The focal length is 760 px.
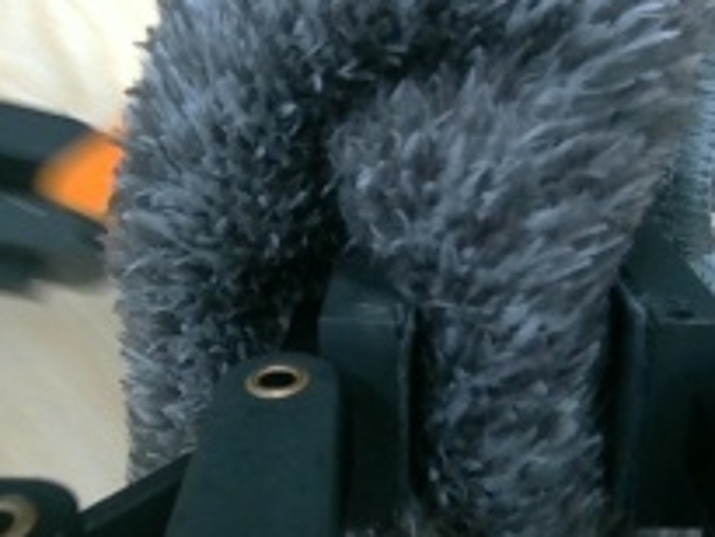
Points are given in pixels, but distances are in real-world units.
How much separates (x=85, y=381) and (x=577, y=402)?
0.20 meters

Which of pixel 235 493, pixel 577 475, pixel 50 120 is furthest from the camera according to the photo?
pixel 50 120

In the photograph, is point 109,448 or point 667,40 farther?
point 109,448

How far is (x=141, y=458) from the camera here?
10.0 cm

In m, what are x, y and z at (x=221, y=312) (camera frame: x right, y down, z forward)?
(-0.015, 0.005, 0.089)

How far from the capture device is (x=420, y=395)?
8.1 centimetres

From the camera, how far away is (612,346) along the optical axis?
0.08 m

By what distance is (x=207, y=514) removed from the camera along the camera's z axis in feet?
0.19

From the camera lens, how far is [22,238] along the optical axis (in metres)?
0.13

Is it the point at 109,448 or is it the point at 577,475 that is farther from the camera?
the point at 109,448

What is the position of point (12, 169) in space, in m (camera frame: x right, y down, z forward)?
(-0.060, -0.018, 0.137)

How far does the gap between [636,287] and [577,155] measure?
17mm

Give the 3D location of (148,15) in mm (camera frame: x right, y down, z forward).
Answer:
(-83, -102, 304)

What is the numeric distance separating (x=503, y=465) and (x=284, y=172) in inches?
1.50

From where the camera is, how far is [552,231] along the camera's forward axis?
0.07 m

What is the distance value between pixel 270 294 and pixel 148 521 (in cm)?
2.9

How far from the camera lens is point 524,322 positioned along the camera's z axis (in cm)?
7.4

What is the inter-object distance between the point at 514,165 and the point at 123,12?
0.900ft

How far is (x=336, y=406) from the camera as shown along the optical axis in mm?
69

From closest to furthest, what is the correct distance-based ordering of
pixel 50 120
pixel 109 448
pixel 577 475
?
1. pixel 577 475
2. pixel 50 120
3. pixel 109 448

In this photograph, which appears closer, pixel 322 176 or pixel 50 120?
pixel 322 176

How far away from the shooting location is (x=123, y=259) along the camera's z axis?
92 millimetres
